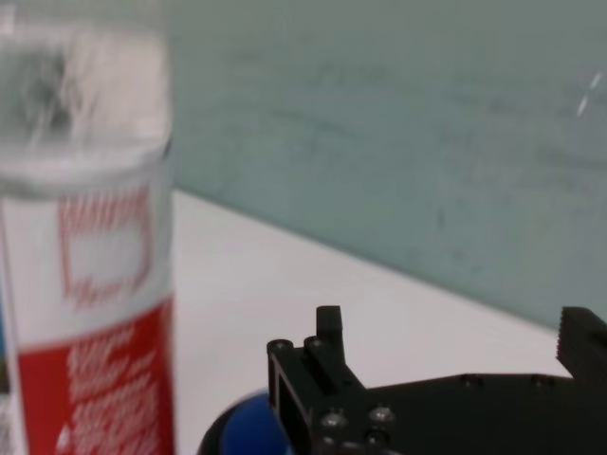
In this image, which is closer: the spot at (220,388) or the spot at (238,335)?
The spot at (220,388)

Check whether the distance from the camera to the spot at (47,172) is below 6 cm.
No

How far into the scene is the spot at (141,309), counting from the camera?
13.5 cm

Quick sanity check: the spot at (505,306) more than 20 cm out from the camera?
Yes

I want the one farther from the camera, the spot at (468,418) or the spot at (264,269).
The spot at (264,269)

